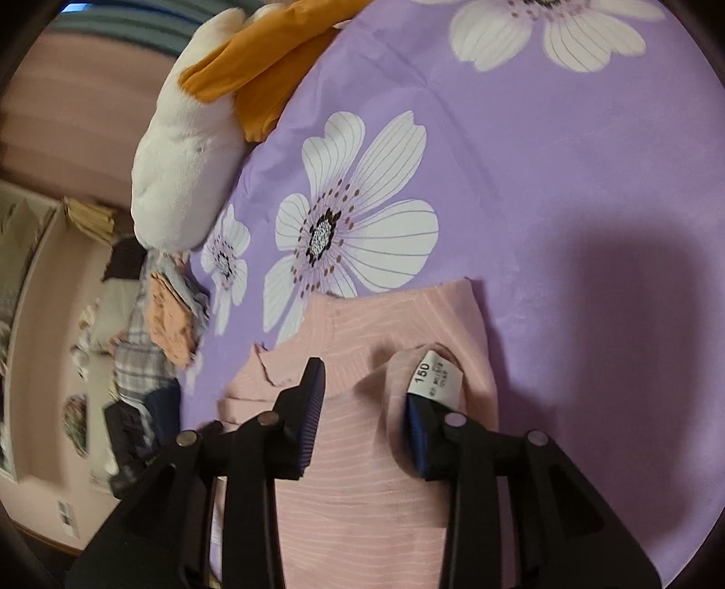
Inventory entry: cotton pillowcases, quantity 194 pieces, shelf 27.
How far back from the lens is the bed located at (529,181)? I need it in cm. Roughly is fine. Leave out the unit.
11
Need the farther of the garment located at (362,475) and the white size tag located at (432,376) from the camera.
garment
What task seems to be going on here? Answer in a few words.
Handling or folding a piece of clothing
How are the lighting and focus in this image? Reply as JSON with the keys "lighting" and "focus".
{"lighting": "fairly dim, with soft shadows", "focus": "main subject fairly clear, background blurry"}
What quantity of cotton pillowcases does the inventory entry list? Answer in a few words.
194 pieces
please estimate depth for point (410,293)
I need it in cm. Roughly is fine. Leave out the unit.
15
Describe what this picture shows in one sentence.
A black two-fingered gripper is at a pink ribbed garment with a white tag, lying on a purple cover printed with large white flowers, with other clothes and fabric in the background.
